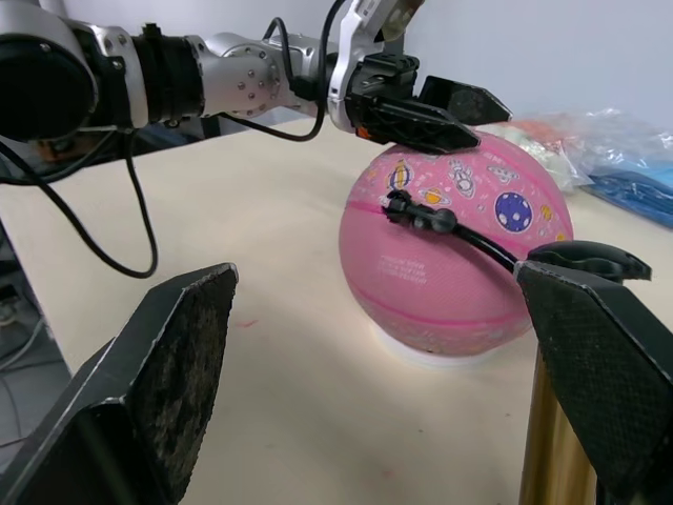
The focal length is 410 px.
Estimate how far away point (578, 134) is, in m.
0.65
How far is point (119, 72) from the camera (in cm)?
25.4
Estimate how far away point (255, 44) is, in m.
0.31
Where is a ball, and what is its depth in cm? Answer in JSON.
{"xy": [433, 291], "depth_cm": 26.6}
